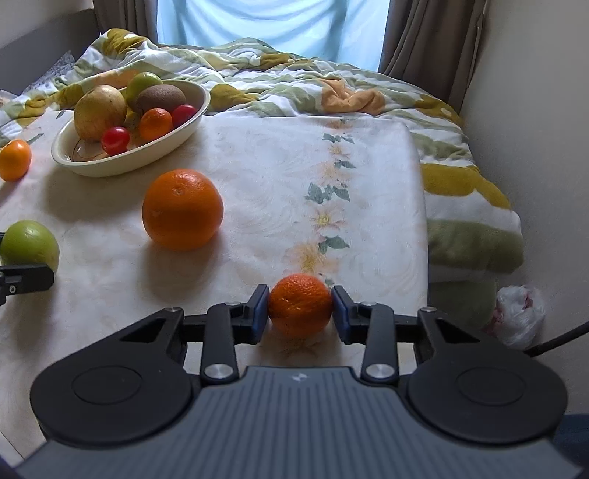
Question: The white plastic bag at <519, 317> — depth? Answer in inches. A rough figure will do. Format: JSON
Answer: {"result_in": 17}

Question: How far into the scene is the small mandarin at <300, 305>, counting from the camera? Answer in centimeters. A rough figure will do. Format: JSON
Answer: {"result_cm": 12}

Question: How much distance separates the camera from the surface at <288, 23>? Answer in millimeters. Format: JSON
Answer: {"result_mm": 1153}

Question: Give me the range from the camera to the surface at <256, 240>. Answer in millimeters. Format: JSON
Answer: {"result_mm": 195}

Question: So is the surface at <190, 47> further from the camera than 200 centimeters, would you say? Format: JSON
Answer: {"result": false}

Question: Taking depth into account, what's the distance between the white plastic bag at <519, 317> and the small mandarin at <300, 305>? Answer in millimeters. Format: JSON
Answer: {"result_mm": 611}

